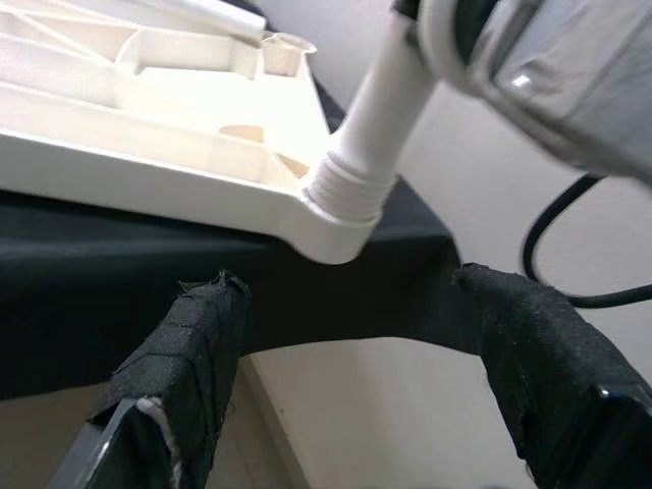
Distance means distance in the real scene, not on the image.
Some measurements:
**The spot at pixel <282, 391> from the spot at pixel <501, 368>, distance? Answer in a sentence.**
The vector from the spot at pixel <282, 391> to the spot at pixel <501, 368> has a length of 0.824 m.

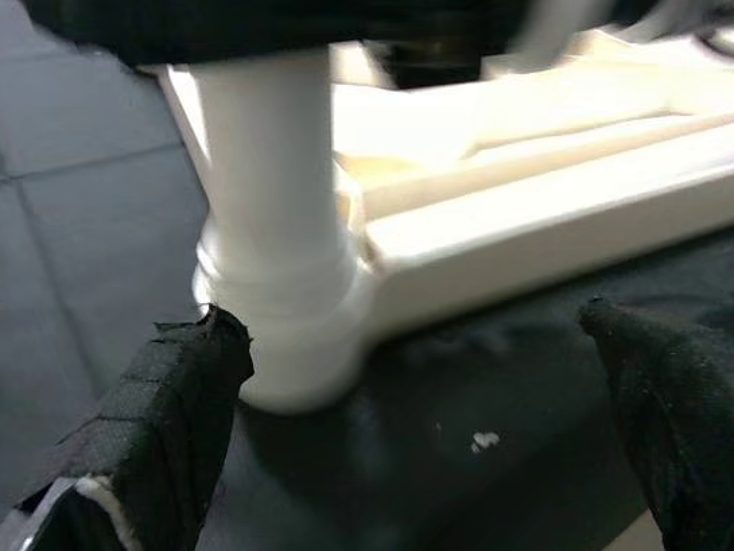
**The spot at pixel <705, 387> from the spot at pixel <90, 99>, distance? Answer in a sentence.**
The vector from the spot at pixel <705, 387> to the spot at pixel <90, 99> has a length of 0.396 m.

